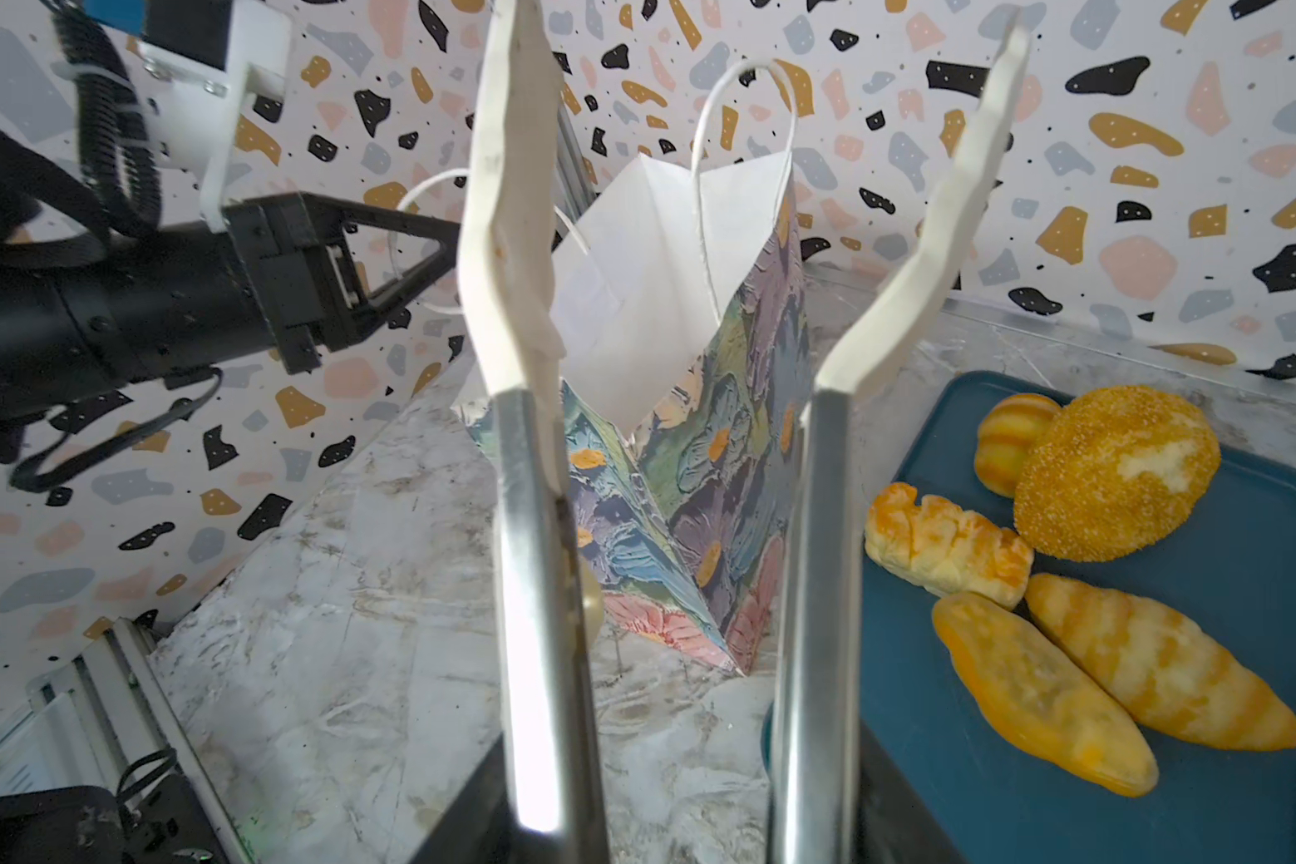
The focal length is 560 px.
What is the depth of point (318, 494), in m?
0.63
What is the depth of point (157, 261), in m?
0.22
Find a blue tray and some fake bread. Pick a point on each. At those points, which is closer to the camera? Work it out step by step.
Blue tray: pixel (1194, 825), depth: about 31.4 cm
Fake bread: pixel (1114, 476), depth: about 36.4 cm
Compare the depths: 31.4 < 36.4
Closer to the camera: blue tray
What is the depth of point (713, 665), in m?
0.43
